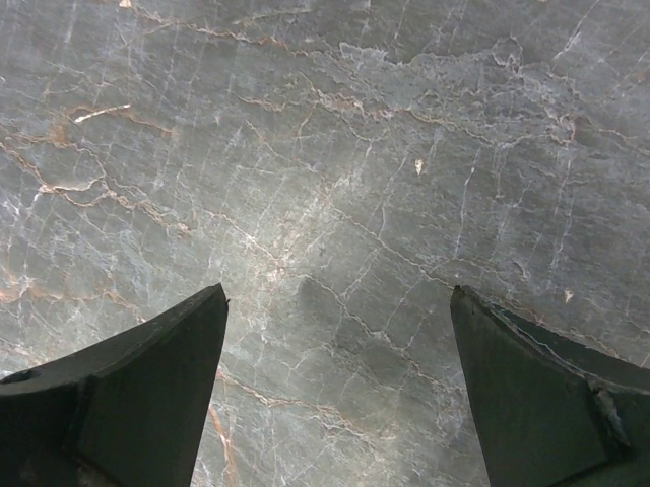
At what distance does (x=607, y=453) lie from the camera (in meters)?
0.060

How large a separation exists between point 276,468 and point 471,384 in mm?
106

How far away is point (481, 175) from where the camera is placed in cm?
16.3

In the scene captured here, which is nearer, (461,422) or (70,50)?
(461,422)

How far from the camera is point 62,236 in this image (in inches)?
8.82

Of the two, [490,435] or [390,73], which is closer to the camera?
[490,435]

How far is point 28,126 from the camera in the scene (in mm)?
230

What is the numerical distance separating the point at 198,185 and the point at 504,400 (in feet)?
0.505

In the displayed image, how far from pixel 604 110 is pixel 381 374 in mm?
128

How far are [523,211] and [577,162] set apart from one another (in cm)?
2.5

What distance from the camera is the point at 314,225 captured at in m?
0.184

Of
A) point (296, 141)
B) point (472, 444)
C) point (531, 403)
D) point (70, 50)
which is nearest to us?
point (531, 403)

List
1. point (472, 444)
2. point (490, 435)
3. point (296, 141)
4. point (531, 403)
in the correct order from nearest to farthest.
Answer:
point (531, 403)
point (490, 435)
point (472, 444)
point (296, 141)

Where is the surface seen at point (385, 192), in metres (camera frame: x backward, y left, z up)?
(-0.175, -0.024, 0.020)

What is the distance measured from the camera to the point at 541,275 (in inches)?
6.18

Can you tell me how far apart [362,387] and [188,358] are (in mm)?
87

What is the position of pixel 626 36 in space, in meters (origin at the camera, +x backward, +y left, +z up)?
(-0.148, -0.105, 0.073)

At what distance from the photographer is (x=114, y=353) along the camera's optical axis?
3.49 inches

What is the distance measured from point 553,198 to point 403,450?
0.113 metres

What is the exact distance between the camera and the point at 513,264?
16.0cm

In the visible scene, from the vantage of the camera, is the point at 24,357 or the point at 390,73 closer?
the point at 390,73

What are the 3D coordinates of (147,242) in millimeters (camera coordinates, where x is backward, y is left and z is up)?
(-209, 83, 0)

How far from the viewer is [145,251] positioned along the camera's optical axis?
0.209 metres
